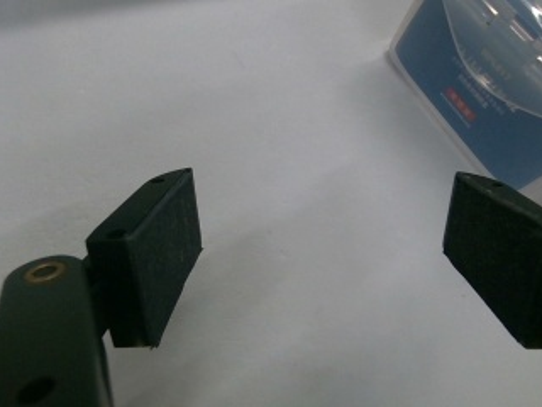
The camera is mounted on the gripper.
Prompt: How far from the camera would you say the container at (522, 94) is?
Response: 14.4 cm

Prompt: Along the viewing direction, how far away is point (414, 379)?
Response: 12.7 cm

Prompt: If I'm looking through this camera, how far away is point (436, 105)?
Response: 18.8 cm

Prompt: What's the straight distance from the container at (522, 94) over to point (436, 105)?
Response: 4.7 cm

